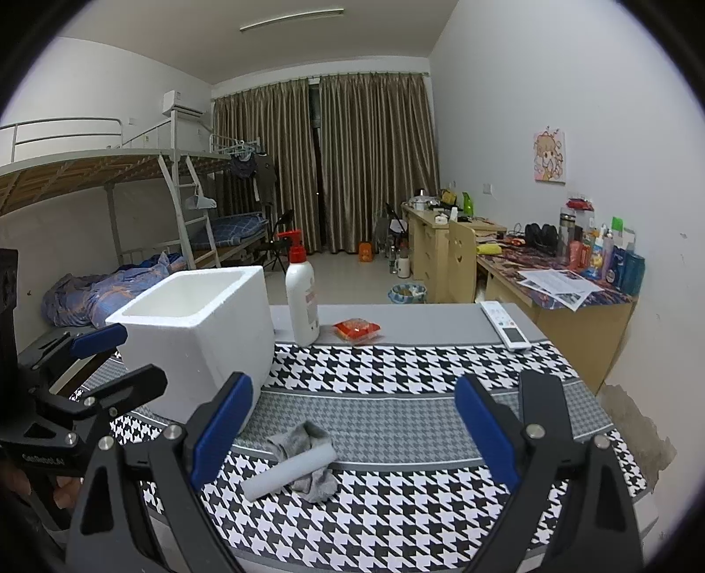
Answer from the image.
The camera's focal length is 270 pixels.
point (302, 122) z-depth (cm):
318
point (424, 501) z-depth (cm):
20
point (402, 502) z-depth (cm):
20
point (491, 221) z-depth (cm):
195
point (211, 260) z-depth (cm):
205
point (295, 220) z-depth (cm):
378
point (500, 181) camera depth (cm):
168
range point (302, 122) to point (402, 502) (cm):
410
